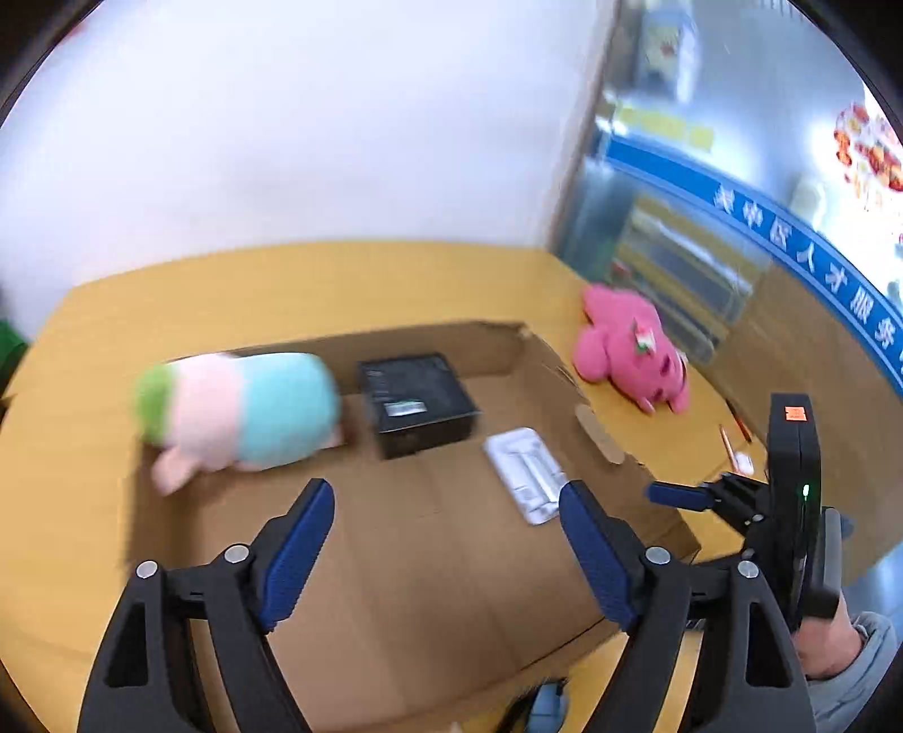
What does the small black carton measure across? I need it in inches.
3.9 inches

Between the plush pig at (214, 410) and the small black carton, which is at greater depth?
the small black carton

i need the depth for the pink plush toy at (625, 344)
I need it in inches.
18.8 inches

